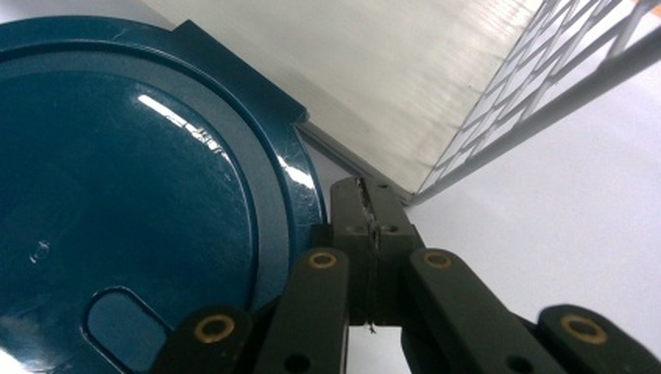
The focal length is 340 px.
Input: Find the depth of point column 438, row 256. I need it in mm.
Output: 74 millimetres
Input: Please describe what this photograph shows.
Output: The photograph shows a black gripper in front of a glossy teal round lid, with a pale panel and a grey metal grid beside it on a white surface.
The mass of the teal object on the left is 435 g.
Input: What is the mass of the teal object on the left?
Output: 435 g
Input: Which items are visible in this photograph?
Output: A dark teal round lid, a grey metal grid, a pale flat panel and a black gripper are visible.
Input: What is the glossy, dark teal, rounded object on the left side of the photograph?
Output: It appears to be a plastic lid.
